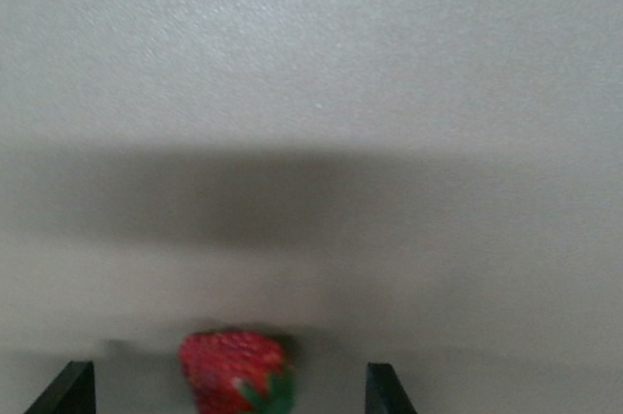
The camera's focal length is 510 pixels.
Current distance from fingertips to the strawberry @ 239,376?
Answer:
That's about 2.1 cm.
